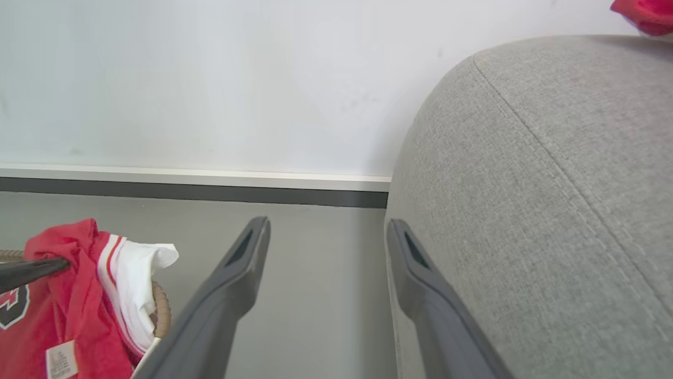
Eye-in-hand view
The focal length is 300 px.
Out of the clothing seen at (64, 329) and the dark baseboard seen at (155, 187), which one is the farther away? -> the dark baseboard
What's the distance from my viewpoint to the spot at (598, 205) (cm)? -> approximately 11.5 cm
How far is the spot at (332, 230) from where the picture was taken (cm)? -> approximately 52.1 cm
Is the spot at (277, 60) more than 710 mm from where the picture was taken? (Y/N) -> N
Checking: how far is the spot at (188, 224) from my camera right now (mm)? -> approximately 506 mm
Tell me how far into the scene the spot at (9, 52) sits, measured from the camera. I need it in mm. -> approximately 390 mm
